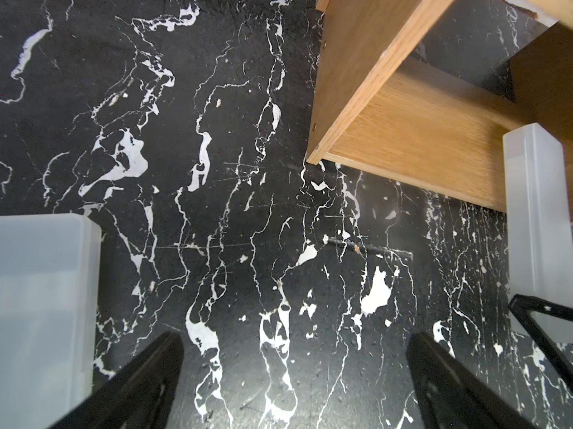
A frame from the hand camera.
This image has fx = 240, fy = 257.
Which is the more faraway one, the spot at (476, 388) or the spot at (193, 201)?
the spot at (193, 201)
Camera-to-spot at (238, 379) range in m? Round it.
0.18 metres
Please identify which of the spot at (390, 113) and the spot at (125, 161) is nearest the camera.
the spot at (125, 161)
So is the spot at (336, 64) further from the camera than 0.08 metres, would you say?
yes
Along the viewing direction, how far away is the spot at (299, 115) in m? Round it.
0.24 metres
